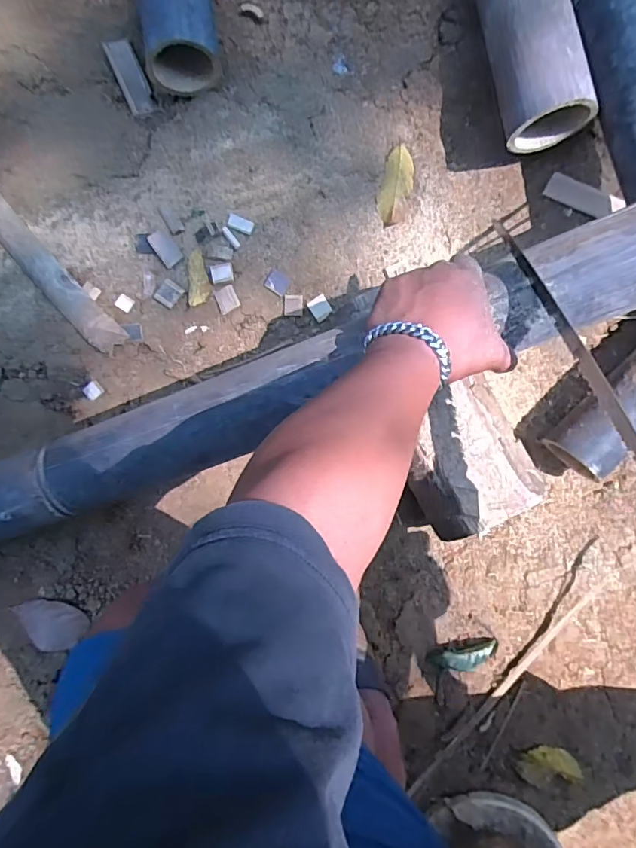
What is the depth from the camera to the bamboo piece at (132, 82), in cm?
66.1
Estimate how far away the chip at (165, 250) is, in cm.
64.7
